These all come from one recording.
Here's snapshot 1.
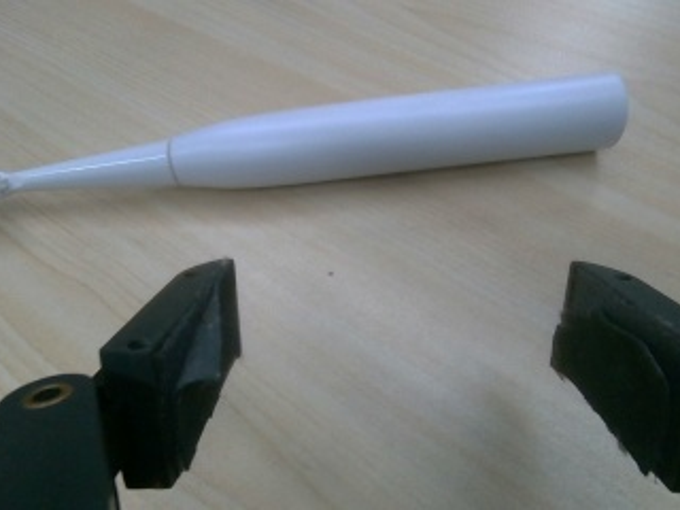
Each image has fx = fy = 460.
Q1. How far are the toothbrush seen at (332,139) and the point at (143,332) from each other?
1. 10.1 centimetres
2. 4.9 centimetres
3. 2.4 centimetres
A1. 1

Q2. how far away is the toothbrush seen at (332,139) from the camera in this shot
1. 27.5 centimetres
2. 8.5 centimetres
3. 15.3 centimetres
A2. 3

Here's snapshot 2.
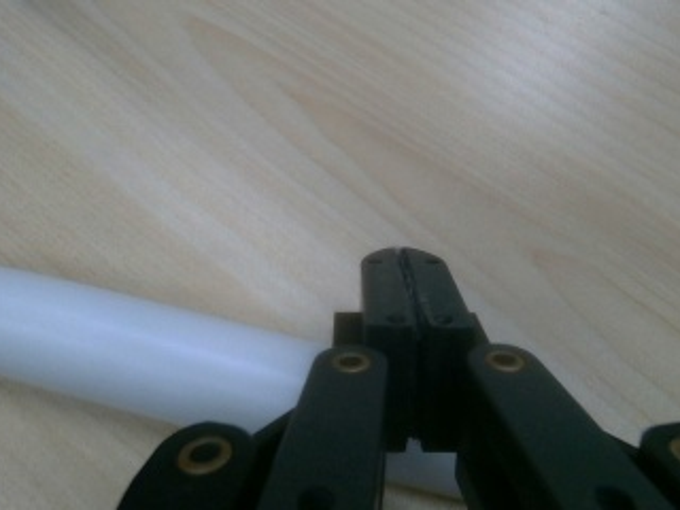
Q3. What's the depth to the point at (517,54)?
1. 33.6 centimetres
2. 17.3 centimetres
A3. 2

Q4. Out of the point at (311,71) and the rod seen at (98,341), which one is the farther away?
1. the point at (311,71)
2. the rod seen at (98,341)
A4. 1

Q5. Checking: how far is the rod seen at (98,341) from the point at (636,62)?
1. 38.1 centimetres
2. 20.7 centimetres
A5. 2

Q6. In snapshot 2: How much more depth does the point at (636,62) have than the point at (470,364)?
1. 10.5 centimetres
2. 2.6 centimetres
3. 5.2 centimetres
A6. 1

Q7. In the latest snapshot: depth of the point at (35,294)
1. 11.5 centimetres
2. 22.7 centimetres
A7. 1

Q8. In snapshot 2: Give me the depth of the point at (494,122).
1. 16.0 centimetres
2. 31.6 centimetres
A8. 1

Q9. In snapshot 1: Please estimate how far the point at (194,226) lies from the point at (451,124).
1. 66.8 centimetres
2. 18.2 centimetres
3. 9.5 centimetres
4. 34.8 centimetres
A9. 3

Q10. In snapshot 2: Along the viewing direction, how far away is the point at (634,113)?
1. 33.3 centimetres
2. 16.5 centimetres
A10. 2

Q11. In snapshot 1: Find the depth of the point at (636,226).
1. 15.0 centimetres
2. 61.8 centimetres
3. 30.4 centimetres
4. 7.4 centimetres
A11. 1

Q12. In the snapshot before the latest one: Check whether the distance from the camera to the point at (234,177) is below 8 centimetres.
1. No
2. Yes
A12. 1

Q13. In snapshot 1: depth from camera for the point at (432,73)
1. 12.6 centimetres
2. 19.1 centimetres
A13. 2

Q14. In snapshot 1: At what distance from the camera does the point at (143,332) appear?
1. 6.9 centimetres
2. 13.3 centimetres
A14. 1

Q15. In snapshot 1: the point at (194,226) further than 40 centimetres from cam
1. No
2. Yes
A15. 1

